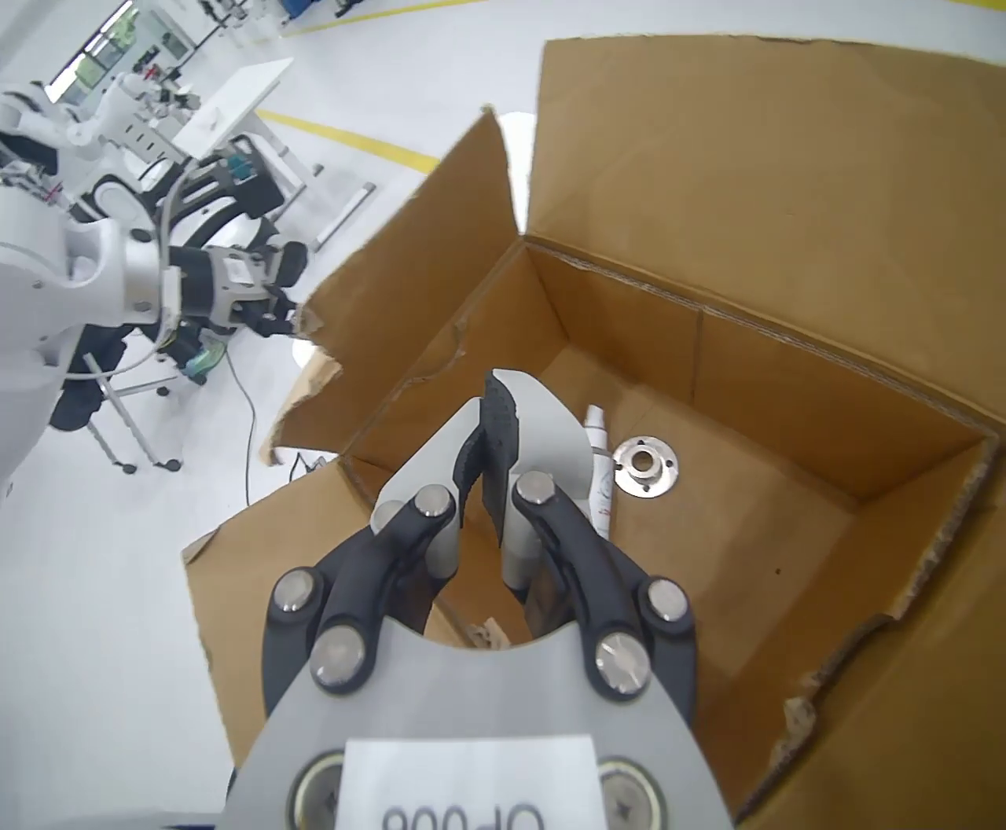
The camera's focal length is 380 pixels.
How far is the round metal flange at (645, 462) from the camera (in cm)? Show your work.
True size ≈ 5.6 cm
Opposite edges: (643, 435), (648, 498)
Apparent size = sqrt((648 - 643)^2 + (498 - 435)^2) = 63 px
Distance from the camera = focal length * true size / apparent size = 380 * 5.6 / 63 = 33.8 cm
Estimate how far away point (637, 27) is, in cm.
158.5
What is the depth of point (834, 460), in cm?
24.0
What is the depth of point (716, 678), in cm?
25.8
